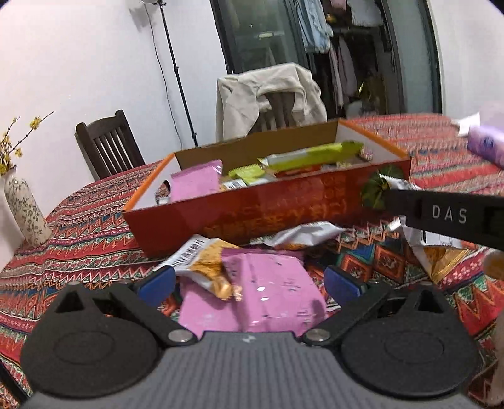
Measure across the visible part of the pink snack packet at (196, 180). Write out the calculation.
Real span ~ 6.9 cm
Edge pixels: (171, 187), (221, 174)
Span in pixels = sqrt((221 - 171)**2 + (187 - 174)**2) = 52 px
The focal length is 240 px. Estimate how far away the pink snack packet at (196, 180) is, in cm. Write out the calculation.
Distance from the camera = focal length * real span / span in pixels = 240 * 6.9 / 52 = 31.8 cm
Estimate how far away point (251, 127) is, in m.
1.192
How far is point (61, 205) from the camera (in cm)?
56.7
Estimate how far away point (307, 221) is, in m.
0.247
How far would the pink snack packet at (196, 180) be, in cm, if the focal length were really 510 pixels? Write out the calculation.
Distance from the camera = focal length * real span / span in pixels = 510 * 6.9 / 52 = 67.7 cm
